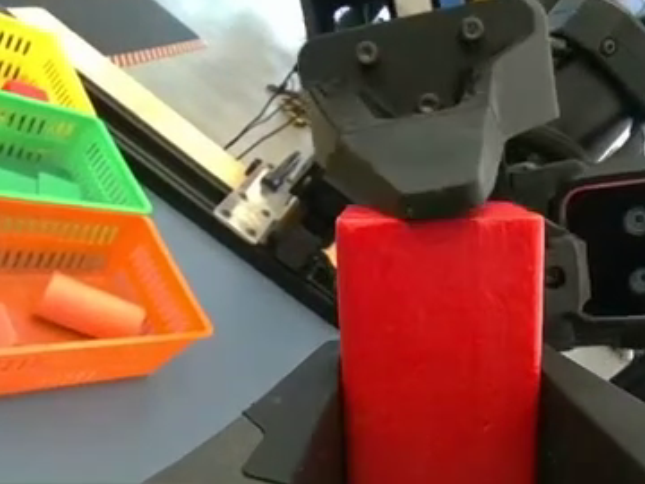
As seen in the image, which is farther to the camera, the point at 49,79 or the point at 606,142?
the point at 49,79

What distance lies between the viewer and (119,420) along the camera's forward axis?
353 millimetres

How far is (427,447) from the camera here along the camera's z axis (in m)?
0.088

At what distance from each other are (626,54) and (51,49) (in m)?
0.468

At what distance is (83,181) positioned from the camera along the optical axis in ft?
1.535

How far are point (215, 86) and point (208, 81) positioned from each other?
0.168 ft

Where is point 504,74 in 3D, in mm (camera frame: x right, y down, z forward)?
(42, -38, 132)

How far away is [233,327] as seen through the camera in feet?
1.579

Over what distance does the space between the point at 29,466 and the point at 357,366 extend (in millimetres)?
281

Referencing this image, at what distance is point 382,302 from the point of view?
0.284 ft

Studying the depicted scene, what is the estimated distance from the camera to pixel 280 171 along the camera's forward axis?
68.6cm

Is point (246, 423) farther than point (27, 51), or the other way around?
point (27, 51)

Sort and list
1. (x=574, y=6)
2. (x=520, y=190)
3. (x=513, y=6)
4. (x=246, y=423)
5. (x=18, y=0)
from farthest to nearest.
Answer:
(x=18, y=0) > (x=574, y=6) > (x=520, y=190) > (x=513, y=6) > (x=246, y=423)

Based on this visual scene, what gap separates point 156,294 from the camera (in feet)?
1.308

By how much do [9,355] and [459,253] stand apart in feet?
0.871

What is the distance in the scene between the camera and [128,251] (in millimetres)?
421

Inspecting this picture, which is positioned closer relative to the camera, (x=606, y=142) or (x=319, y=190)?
(x=606, y=142)

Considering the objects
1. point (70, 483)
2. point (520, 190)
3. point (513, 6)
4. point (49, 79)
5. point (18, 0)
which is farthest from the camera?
point (18, 0)

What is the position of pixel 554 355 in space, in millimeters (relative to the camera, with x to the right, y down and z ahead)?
(38, 19, 92)

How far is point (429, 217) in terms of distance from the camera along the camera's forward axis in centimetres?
8.4

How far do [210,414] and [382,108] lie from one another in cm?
31.0

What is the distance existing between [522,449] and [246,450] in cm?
4.5

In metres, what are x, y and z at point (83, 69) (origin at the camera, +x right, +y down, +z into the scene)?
(-0.247, -0.179, 0.638)
